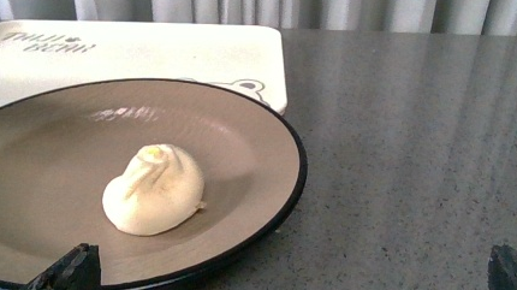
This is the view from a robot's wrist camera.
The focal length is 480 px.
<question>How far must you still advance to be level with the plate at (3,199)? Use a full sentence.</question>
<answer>The forward offset of the plate at (3,199) from the gripper's fingertips along the approach axis is 6.1 inches.</answer>
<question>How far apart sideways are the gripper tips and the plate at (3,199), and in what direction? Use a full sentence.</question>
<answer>The left/right displacement of the plate at (3,199) relative to the tool tip is 6.0 inches to the left.</answer>
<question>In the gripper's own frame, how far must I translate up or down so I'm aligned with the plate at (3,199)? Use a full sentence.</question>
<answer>The up/down move of the end effector in its own frame that lines it up with the plate at (3,199) is 3.8 inches down.</answer>
